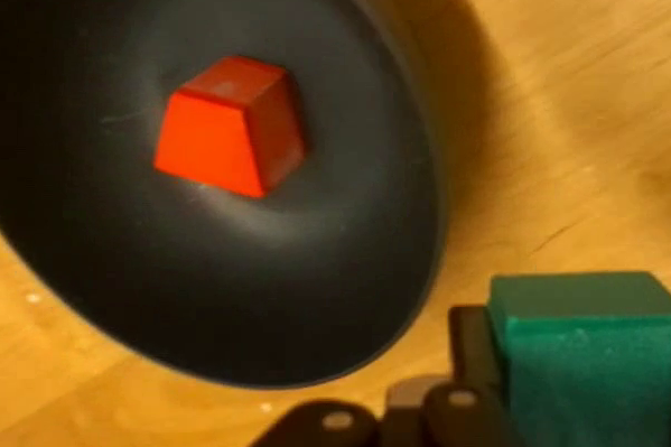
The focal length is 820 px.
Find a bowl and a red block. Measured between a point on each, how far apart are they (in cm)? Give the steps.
Bowl: at (49, 39), depth ~ 27.7 cm
Red block: at (223, 130), depth ~ 25.5 cm
Offset in the image plane ~ 7.3 cm
Depth offset = 27.7 - 25.5 = 2.2 cm
Straight-line distance = sqrt(offset in the image plane**2 + depth offset**2) = sqrt(7.3**2 + 2.2**2) = 7.6 cm
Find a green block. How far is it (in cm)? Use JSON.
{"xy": [592, 400], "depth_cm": 14.6}
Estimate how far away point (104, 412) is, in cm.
43.6
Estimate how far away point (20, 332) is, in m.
0.420
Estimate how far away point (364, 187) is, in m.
0.300
